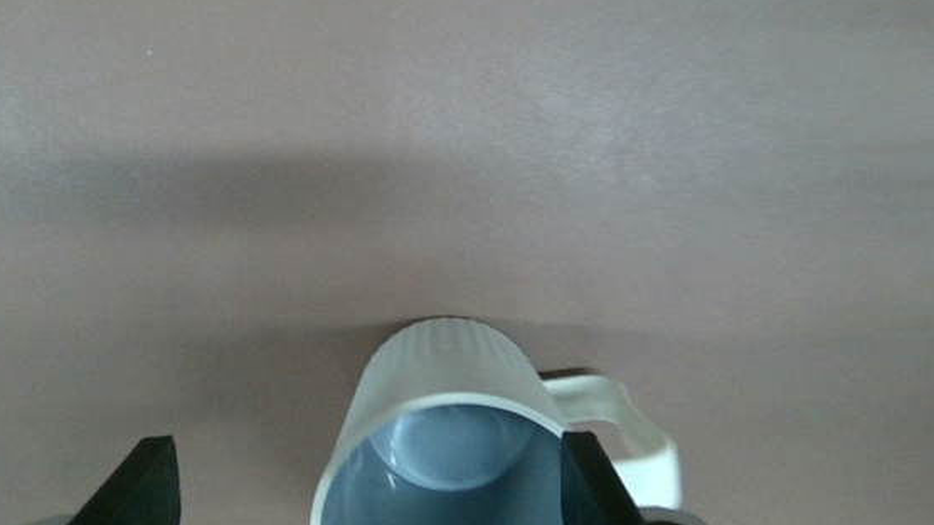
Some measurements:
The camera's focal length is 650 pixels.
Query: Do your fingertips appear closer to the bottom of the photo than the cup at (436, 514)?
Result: no
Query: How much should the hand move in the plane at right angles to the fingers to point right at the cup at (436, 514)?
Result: 2 cm right and 7 cm down
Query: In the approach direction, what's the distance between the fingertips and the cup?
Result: 8 cm
